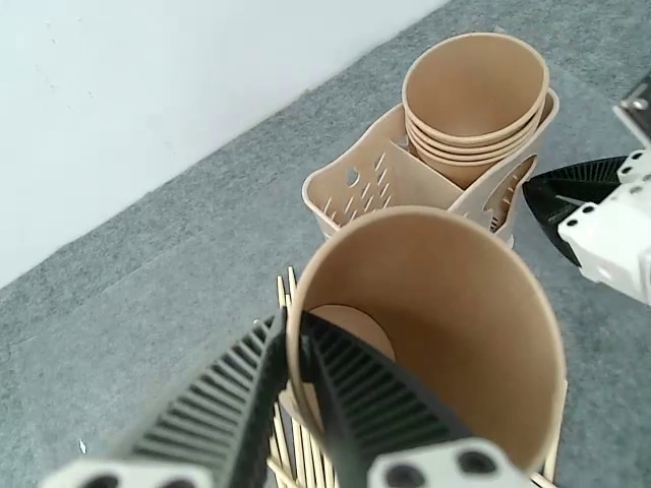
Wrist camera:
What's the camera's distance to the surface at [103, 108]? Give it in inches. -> 17 inches.
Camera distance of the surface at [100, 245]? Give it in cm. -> 50 centimeters.
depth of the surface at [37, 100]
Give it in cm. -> 40 centimeters.
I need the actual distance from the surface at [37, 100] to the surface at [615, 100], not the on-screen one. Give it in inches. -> 21 inches.
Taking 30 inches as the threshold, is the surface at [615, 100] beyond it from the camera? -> Nope.
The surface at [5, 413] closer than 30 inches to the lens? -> Yep.
